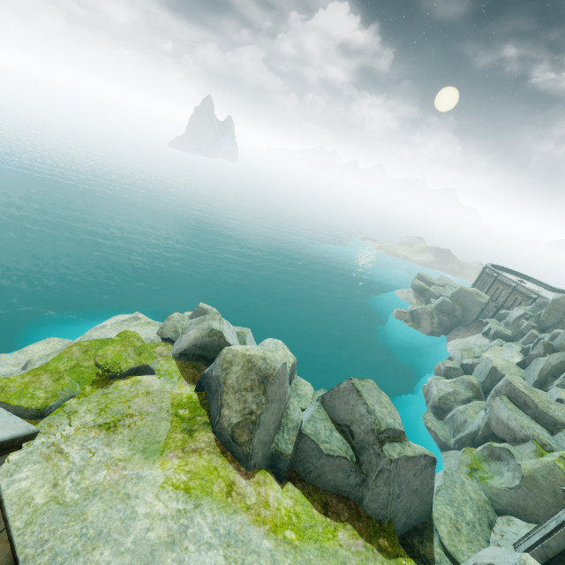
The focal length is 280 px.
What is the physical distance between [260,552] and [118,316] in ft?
73.9

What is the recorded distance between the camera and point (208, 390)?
15.0m

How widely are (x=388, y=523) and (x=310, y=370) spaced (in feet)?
131

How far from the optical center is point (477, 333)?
44031 millimetres

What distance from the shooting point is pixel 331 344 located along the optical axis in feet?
196

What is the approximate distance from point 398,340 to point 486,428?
23781 millimetres

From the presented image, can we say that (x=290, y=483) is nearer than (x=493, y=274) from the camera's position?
Yes

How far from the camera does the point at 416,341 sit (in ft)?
151

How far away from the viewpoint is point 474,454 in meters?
21.3

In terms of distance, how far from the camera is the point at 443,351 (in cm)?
4312

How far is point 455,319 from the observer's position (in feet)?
155

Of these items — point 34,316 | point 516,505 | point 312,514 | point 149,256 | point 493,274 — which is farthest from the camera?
point 149,256

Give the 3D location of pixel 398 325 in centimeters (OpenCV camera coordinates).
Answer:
(1922, 709, 4678)

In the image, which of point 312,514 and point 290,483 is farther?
point 290,483

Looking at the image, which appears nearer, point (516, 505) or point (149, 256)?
point (516, 505)

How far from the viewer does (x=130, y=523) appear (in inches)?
372

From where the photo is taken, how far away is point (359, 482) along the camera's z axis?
48.4 feet

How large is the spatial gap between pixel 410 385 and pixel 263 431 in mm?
33998

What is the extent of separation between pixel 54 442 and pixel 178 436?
15.7 feet

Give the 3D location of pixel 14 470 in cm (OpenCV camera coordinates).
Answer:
(-983, 688, 1036)

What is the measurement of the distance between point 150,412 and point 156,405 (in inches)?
17.0

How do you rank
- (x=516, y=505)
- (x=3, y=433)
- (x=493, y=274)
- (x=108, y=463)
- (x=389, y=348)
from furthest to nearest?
(x=493, y=274), (x=389, y=348), (x=516, y=505), (x=108, y=463), (x=3, y=433)

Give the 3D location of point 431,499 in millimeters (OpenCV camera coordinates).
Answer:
(8738, 12731, 16594)
